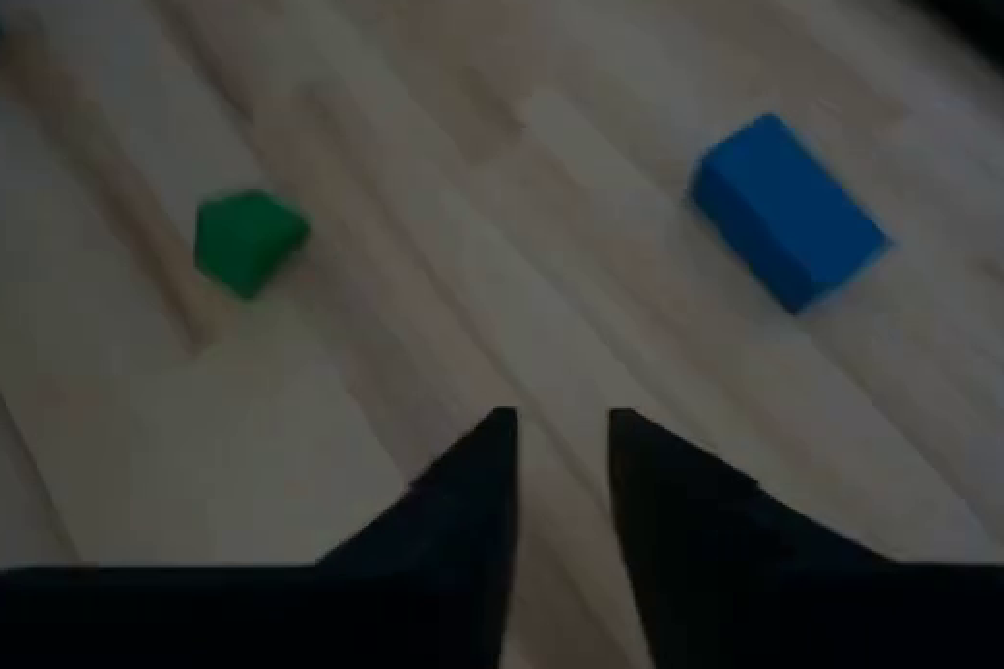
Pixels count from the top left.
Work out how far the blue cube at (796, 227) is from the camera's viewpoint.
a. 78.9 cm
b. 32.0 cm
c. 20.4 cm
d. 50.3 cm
c. 20.4 cm

